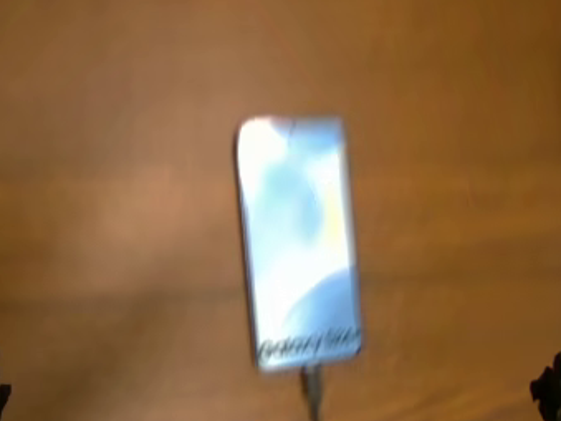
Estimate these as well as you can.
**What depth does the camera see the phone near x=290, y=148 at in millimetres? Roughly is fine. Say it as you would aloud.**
three hundred seventy-two millimetres

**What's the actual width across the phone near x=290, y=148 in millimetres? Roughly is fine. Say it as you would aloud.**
seventy-six millimetres

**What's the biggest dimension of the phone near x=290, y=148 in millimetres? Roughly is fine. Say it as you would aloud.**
one hundred sixty-nine millimetres

